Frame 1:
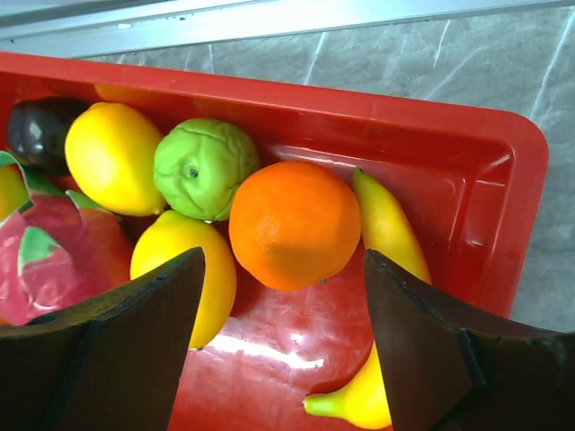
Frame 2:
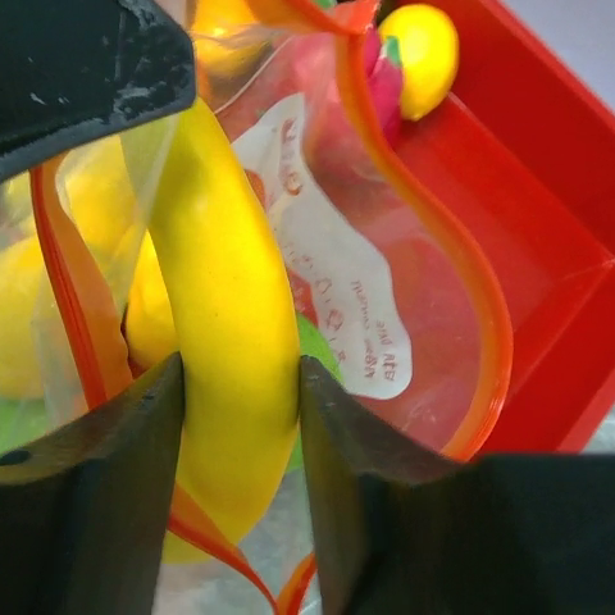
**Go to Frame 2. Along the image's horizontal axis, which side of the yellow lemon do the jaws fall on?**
Left.

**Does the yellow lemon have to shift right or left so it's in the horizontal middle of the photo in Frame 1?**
Right.

